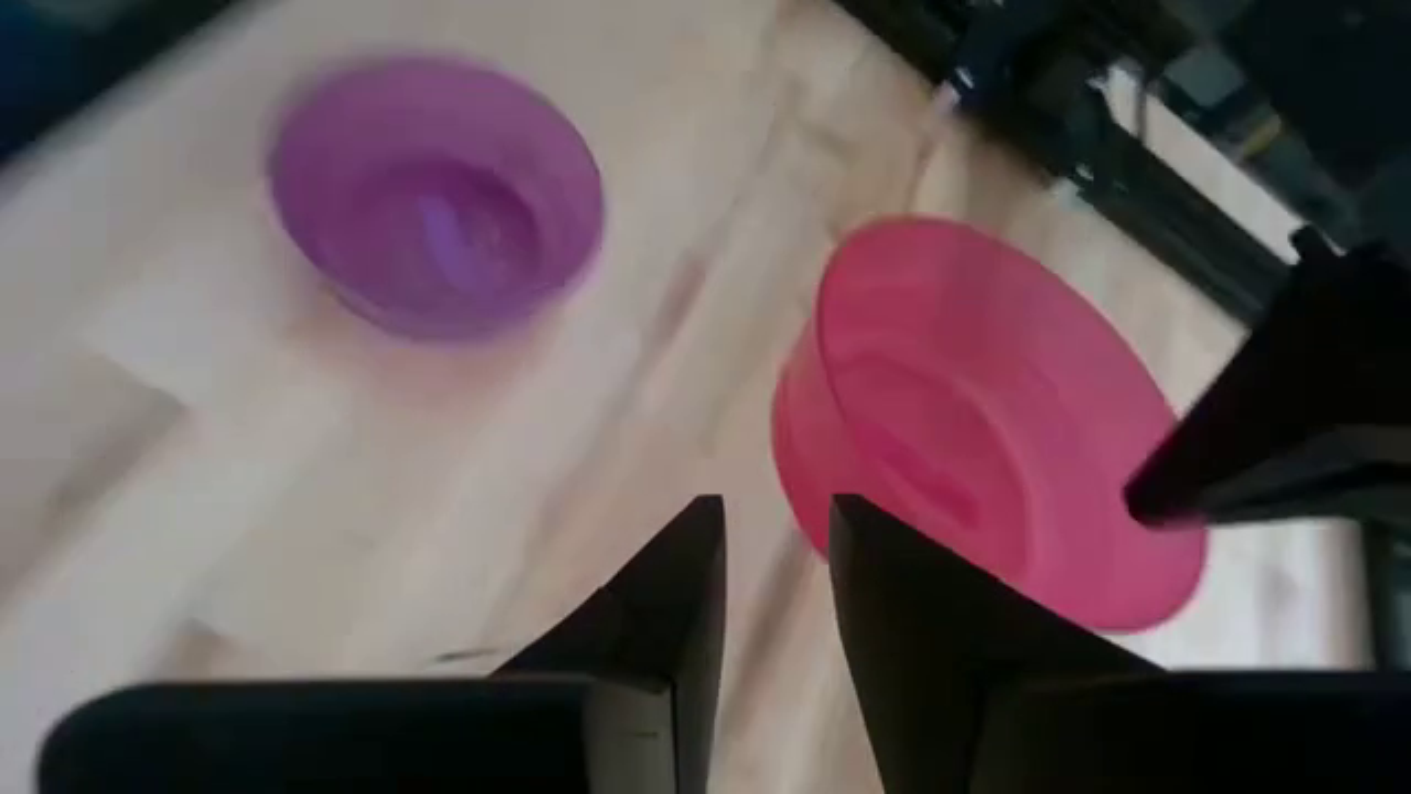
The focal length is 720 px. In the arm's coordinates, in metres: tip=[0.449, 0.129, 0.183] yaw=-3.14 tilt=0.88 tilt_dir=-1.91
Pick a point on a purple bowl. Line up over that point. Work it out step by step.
Purple bowl: at (433, 173)
Spot straight below the gripper: (551, 656)
Offset right in the picture ≈ -0.077 m
Offset up in the picture ≈ 0.195 m
Picture right, in the arm's axes = (cos(yaw), sin(yaw)) = (cos(-3.14), sin(-3.14)) = (-1.000, -0.002)
Picture up, in the arm's axes = (-sin(yaw), cos(yaw)) = (0.002, -1.000)
Move = offset right × picture right + offset up × picture up = -0.077 × (-1.000, -0.002) + 0.195 × (0.002, -1.000) = (0.077, -0.195) m
New position = tip + move = (0.449, 0.129) + (0.077, -0.195) = (0.526, -0.066) m
Distance to move = √(0.077² + (-0.195)²) = 0.210 m
Lined up before the move (within 0.02 m)? 0.210 ≥ 0.02, so no
